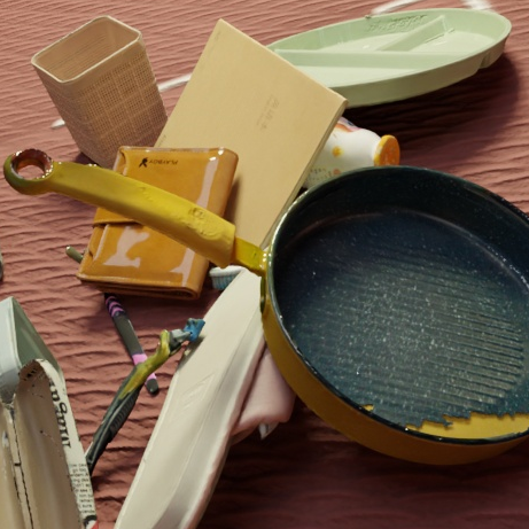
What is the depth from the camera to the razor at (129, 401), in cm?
72.2
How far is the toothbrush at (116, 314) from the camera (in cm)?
83.3
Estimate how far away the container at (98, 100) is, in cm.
100.6
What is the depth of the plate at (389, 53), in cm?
91.4
